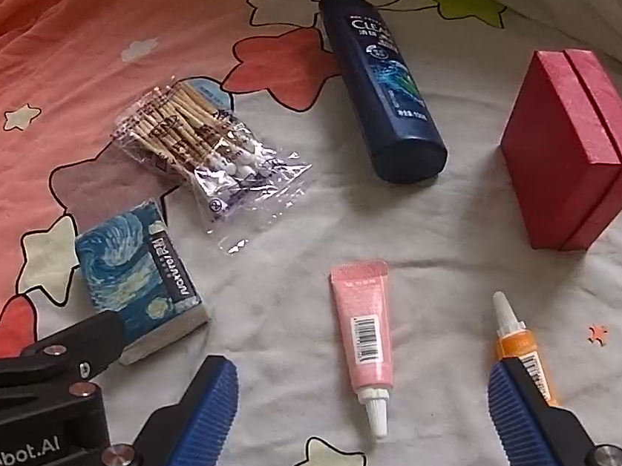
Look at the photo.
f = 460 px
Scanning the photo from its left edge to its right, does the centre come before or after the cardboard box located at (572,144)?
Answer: before
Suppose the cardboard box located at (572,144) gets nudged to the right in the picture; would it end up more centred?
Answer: no
